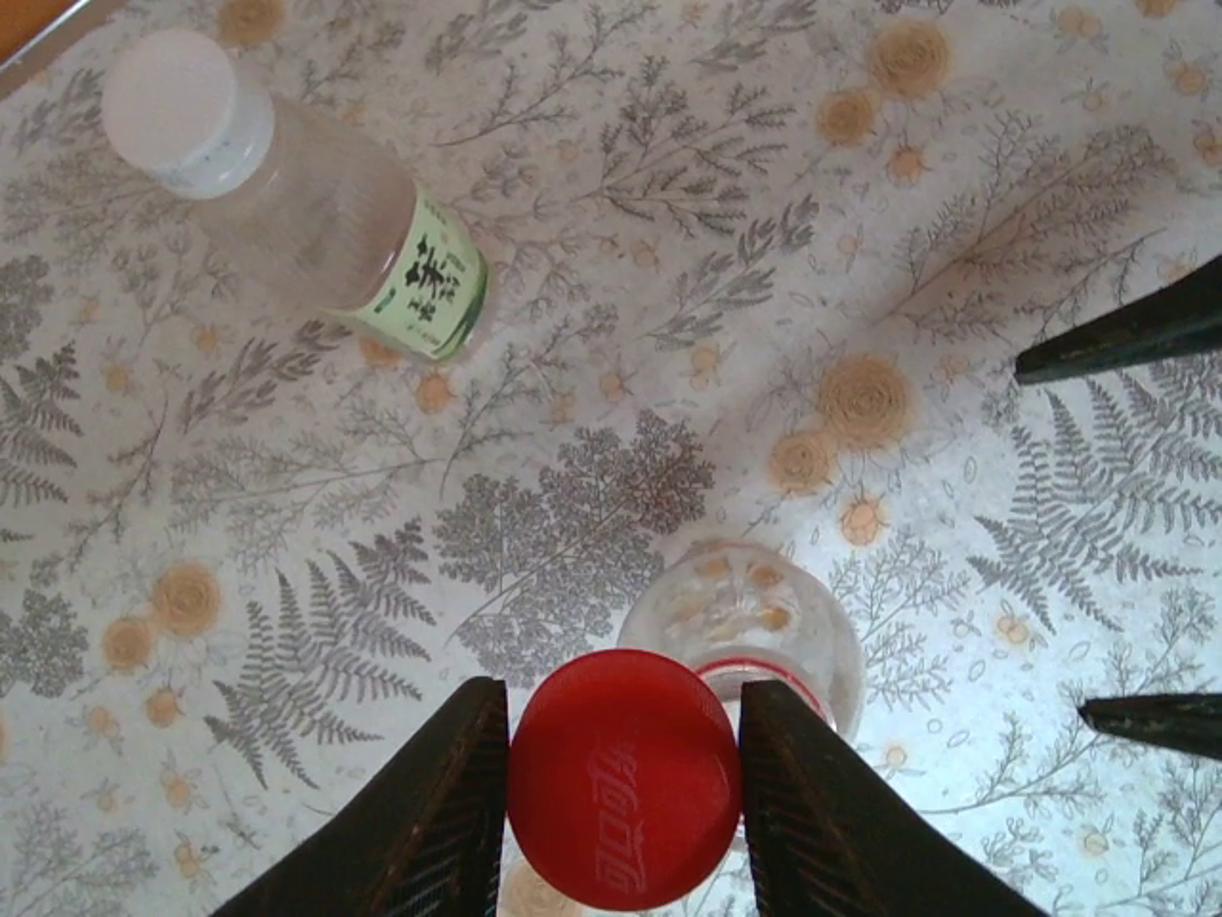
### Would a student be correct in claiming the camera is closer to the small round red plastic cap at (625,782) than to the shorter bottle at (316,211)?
Yes

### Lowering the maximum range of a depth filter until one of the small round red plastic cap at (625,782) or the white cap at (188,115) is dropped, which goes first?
The white cap

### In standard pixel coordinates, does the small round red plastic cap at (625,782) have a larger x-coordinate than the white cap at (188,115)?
Yes

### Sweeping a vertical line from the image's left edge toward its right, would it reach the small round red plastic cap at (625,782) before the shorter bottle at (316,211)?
No

